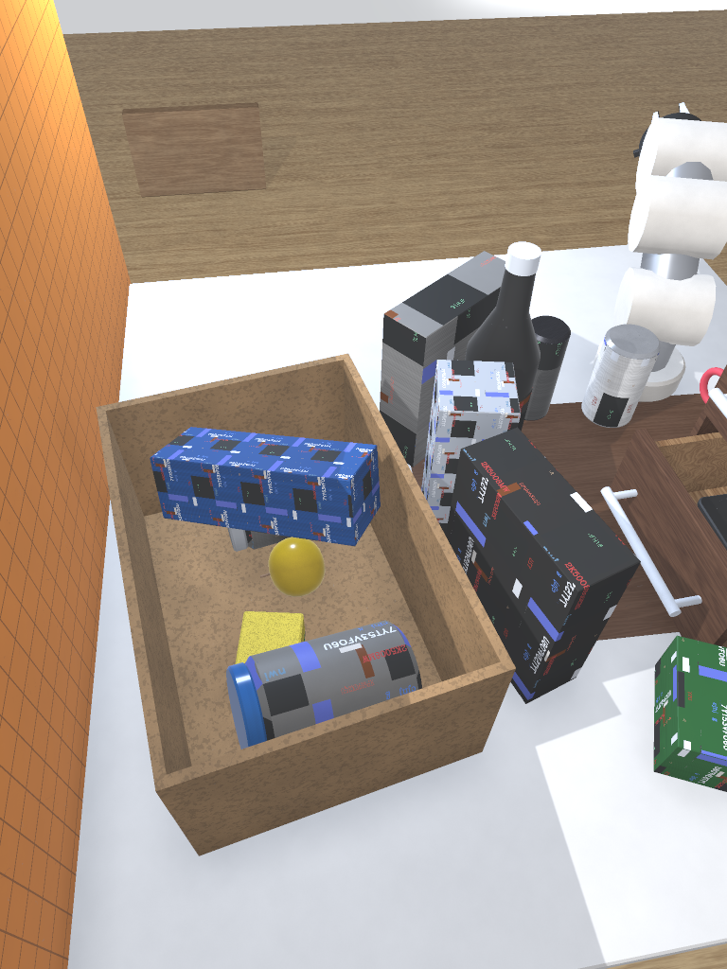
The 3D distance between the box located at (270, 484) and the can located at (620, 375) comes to 478mm.
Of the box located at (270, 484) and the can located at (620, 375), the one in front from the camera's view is the box.
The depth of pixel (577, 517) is 558mm.
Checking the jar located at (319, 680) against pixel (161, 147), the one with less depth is the jar located at (319, 680).
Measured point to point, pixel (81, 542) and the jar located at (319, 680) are 298mm apart.
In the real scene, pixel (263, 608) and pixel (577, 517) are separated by 340mm, point to point.
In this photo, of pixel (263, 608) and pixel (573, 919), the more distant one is pixel (263, 608).
